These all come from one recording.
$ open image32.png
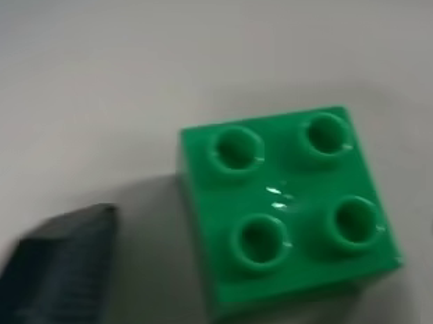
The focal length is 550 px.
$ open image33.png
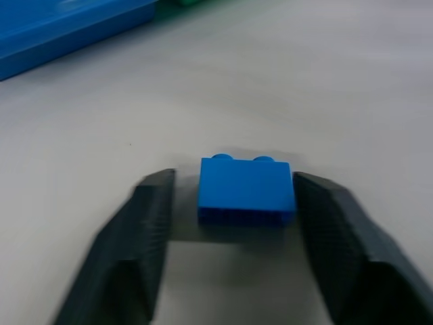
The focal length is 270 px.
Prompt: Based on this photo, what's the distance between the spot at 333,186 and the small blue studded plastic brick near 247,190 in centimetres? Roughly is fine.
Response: 3

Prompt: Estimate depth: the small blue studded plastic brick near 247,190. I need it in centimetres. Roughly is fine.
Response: 9

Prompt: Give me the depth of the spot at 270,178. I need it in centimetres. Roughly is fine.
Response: 9

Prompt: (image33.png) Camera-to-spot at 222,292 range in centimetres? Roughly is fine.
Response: 8

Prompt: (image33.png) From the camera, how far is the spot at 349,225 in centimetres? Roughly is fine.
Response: 7

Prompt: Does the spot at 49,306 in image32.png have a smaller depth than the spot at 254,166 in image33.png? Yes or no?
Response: yes

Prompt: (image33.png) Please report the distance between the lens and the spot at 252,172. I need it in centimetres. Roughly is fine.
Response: 9

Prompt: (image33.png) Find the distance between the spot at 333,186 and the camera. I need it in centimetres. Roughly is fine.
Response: 8

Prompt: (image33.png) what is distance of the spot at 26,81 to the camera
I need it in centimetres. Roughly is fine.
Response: 14

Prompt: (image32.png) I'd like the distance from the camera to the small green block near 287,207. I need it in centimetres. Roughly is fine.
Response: 9

